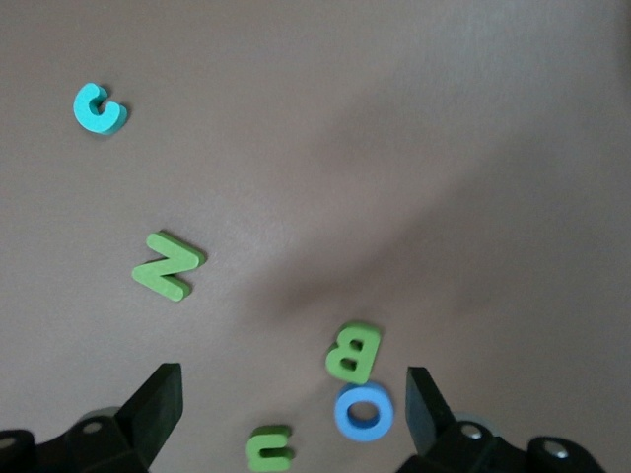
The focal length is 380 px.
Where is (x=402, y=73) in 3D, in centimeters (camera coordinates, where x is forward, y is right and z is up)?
(19.6, 4.3, 8.6)

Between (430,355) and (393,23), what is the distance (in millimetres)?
178

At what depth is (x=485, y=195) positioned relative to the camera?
20.1 centimetres

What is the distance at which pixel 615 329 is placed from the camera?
0.677 ft

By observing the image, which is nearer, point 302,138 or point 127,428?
point 127,428

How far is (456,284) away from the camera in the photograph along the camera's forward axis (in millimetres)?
207

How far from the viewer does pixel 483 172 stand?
0.655 ft

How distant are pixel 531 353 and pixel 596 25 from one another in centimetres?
17.2

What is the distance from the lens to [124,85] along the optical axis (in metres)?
0.203

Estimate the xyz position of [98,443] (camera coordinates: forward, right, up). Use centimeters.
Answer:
(9.7, -5.6, -5.2)

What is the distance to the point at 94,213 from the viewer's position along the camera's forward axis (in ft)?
0.696

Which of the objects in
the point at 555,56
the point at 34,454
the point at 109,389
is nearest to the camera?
the point at 34,454

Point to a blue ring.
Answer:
(365, 413)

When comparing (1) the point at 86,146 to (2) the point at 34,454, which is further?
(1) the point at 86,146

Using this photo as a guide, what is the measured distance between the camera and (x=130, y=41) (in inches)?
7.87

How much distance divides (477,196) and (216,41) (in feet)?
0.523

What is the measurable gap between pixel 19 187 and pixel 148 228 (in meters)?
0.077

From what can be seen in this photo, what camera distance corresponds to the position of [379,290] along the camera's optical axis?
0.210 meters
